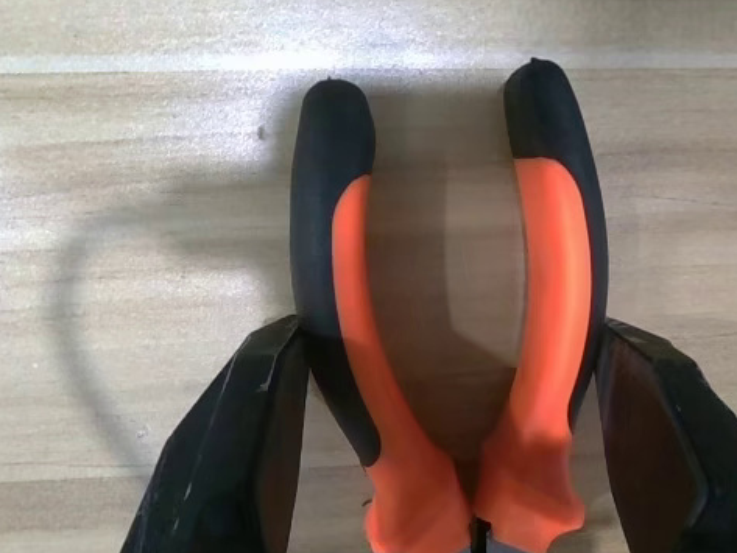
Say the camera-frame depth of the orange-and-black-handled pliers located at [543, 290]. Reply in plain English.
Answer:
I'd say 111 mm.
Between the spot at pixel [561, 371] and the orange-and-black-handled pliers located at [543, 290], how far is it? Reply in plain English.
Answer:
Estimated: 15 mm.
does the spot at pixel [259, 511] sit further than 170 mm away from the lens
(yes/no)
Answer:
no
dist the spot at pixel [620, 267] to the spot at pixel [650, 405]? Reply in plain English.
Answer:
Close to 35 mm.
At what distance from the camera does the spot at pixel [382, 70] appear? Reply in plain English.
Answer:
That's 114 mm.
